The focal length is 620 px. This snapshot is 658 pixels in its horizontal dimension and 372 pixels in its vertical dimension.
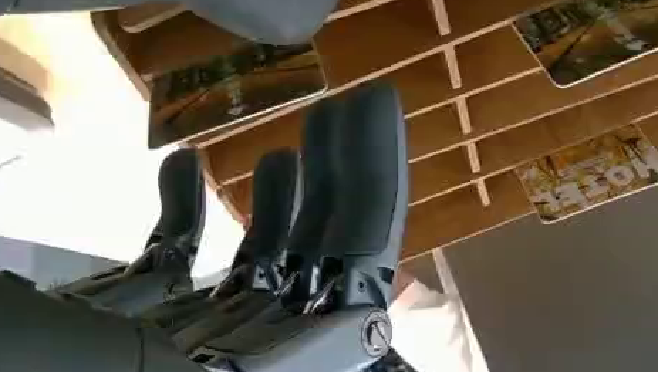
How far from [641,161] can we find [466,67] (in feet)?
0.28

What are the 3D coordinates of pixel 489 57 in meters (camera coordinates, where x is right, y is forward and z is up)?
(0.061, 0.235, 0.049)

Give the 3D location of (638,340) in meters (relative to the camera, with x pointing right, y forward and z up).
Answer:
(0.184, 0.360, -0.092)

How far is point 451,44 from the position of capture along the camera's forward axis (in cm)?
21.5

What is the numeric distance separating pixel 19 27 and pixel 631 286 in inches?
14.45

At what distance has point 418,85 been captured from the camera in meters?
0.24

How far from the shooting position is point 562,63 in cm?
19.4

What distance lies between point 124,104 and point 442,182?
20.1 centimetres

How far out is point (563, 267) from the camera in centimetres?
39.6

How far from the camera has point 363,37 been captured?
0.736ft

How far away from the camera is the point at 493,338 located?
1.270ft

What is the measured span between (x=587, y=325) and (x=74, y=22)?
1.089 ft

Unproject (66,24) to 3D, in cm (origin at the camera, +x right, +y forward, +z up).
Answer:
(-12.2, 28.6, 7.5)

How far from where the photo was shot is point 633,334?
36.3 cm

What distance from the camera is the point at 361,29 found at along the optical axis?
226mm

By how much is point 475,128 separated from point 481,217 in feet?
0.19

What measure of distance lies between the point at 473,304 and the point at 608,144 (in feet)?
0.56

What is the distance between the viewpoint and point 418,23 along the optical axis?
0.22m
